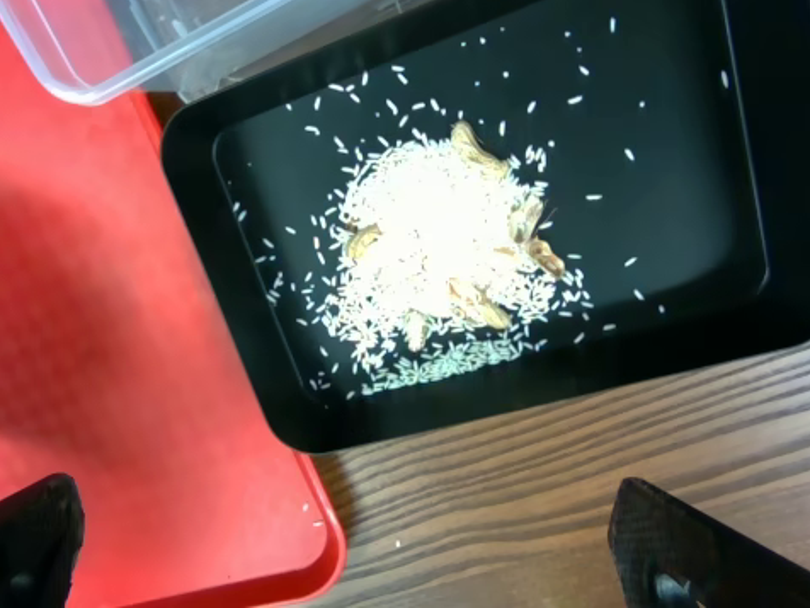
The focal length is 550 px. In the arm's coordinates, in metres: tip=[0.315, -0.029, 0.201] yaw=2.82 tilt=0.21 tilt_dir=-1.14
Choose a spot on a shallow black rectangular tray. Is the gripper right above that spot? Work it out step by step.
Shallow black rectangular tray: at (718, 208)
Spot straight below the gripper: (404, 264)
Gap right in the picture ~ 0.147 m
Gap up in the picture ~ 0.032 m
Picture right, in the arm's axes = (cos(yaw), sin(yaw)) = (cos(2.82), sin(2.82)) = (-0.949, 0.316)
Picture up, in the arm's axes = (-sin(yaw), cos(yaw)) = (-0.316, -0.949)
Move = gap right * picture right + gap up * picture up = 0.147 * (-0.949, 0.316) + 0.032 * (-0.316, -0.949) = (-0.150, 0.016) m
New position = tip + move = (0.315, -0.029) + (-0.150, 0.016) = (0.165, -0.013) m
Distance to move = sqrt((-0.150)**2 + 0.016**2) = 0.151 m
Lined up (within 0.02 m)? 0.151 >= 0.02, so no
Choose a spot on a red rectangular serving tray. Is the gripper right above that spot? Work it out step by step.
Red rectangular serving tray: at (16, 327)
Spot straight below the gripper: (404, 264)
Gap right in the picture ~ -0.244 m
Gap up in the picture ~ -0.053 m
Picture right, in the arm's axes = (cos(yaw), sin(yaw)) = (cos(2.82), sin(2.82)) = (-0.949, 0.316)
Picture up, in the arm's axes = (-sin(yaw), cos(yaw)) = (-0.316, -0.949)
Move = gap right * picture right + gap up * picture up = -0.244 * (-0.949, 0.316) + (-0.053) * (-0.316, -0.949) = (0.248, -0.027) m
New position = tip + move = (0.315, -0.029) + (0.248, -0.027) = (0.563, -0.056) m
Distance to move = sqrt(0.248**2 + (-0.027)**2) = 0.249 m
Lined up (within 0.02 m)? 0.249 >= 0.02, so no
